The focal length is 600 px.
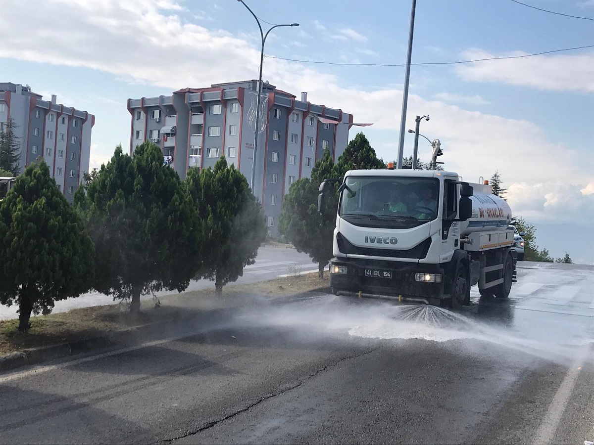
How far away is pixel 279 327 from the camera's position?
9.59m

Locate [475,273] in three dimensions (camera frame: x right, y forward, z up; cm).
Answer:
(351, 1172, -100)

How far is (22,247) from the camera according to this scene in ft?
23.2

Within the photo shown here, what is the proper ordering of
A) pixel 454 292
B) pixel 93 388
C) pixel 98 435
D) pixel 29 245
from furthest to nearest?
pixel 454 292 > pixel 29 245 > pixel 93 388 > pixel 98 435

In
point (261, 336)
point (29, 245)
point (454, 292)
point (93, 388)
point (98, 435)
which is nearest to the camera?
point (98, 435)

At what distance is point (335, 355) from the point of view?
25.1 feet

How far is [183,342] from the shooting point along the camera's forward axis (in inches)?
320

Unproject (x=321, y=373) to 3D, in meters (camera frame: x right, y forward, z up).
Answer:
(0.28, 6.69, -1.69)

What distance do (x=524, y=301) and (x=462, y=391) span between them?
9.05m

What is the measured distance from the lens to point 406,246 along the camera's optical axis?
9.92m

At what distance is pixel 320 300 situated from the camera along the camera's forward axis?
12.5 metres

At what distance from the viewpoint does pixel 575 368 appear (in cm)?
769

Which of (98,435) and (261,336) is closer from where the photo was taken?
(98,435)

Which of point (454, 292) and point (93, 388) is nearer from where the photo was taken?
point (93, 388)

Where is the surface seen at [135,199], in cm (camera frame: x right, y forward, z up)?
(-235, 868, 33)

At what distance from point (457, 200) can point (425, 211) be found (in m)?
0.73

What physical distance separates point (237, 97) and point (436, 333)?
53069 mm

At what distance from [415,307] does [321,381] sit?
5163mm

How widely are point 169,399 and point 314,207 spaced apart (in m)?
9.76

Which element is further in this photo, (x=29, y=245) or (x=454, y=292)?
(x=454, y=292)

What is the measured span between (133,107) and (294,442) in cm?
7250

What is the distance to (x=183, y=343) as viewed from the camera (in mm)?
8031

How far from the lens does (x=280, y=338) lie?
8.66 metres
